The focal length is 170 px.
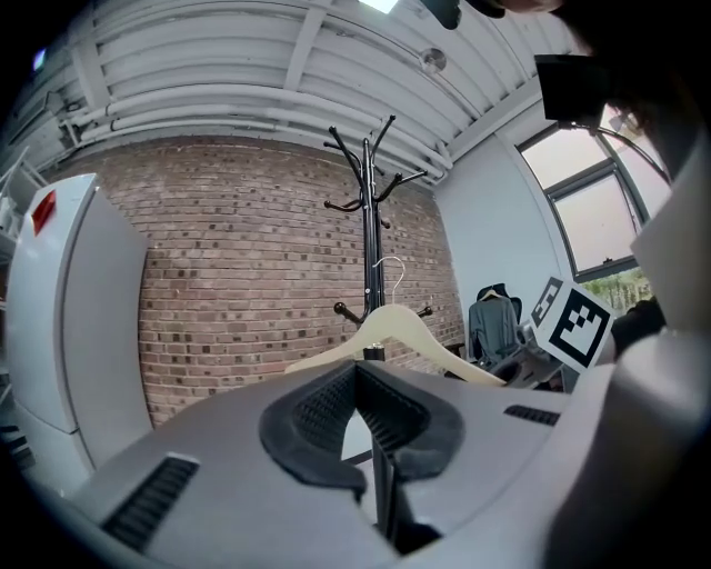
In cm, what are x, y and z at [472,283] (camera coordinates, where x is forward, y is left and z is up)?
(162.6, -129.2, -1.0)

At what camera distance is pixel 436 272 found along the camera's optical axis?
65.03 inches

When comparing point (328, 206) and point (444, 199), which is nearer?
point (328, 206)

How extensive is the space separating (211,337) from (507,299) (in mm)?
2074

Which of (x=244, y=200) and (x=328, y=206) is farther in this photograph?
(x=244, y=200)

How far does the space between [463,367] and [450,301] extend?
1751 millimetres

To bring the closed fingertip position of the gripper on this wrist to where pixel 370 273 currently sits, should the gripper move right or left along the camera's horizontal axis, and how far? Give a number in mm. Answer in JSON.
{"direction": "right", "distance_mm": 29}

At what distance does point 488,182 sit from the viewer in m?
1.37

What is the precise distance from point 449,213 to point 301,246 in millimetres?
1816

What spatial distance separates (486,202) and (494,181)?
0.836 ft

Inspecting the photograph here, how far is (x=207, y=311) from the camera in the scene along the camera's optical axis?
0.72 meters

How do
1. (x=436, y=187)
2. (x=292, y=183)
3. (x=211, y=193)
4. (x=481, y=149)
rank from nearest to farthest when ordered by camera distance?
(x=211, y=193)
(x=292, y=183)
(x=481, y=149)
(x=436, y=187)

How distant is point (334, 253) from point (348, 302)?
351 mm

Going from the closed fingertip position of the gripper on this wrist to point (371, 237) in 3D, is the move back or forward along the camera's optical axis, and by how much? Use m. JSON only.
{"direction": "forward", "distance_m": 0.327}

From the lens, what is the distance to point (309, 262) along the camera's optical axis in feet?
3.45

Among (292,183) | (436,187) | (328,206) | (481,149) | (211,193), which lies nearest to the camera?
(328,206)

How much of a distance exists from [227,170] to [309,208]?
68.7 cm

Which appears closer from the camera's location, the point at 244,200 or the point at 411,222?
the point at 244,200

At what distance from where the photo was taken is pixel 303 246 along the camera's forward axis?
3.470 ft

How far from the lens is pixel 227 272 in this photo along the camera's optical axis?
2.663ft

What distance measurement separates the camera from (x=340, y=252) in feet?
3.85

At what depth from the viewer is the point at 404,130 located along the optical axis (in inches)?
56.82

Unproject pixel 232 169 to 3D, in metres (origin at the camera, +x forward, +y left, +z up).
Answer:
(0.912, 0.887, 0.823)

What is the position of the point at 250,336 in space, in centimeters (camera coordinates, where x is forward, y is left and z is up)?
(80.8, 57.3, -29.2)

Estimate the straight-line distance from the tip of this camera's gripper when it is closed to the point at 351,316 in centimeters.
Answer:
21.7

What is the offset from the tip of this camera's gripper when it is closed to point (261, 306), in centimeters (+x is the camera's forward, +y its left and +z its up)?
(75.8, 53.5, -7.7)

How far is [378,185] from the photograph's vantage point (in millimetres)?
1555
